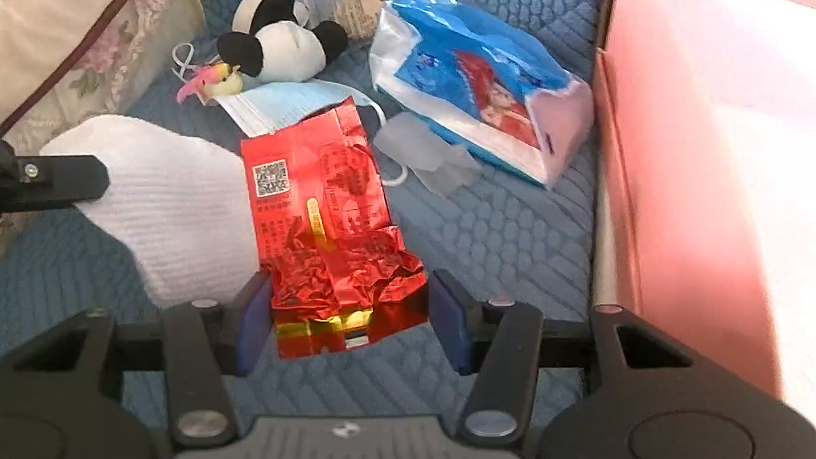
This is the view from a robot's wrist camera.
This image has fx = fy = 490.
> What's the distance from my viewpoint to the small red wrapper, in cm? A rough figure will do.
Approximately 13 cm
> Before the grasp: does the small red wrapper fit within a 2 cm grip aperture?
Nope
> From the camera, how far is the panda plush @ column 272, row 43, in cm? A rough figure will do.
Approximately 34 cm
